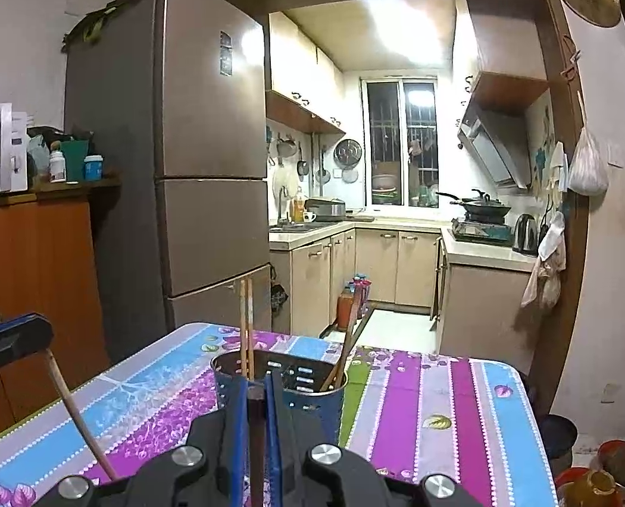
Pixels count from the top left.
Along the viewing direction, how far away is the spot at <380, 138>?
356.8 cm
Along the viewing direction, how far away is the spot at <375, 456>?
41.4 cm
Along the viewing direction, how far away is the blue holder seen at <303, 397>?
32.9 cm
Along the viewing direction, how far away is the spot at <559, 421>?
119.9 cm
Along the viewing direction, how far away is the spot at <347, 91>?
347.0 cm
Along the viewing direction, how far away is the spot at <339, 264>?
279.5 cm
